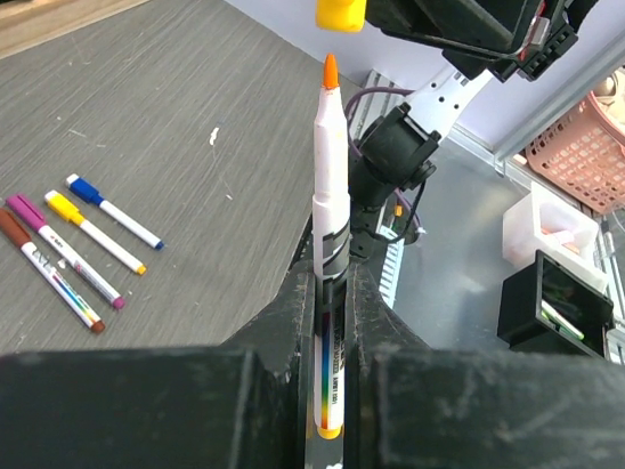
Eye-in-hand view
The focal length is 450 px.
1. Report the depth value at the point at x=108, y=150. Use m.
0.485 m
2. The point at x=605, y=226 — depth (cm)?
89.1 cm
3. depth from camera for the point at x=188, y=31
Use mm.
642 mm
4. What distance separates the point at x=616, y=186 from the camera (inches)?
32.9 in
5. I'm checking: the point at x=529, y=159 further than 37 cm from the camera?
yes
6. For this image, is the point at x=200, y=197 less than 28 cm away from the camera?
no
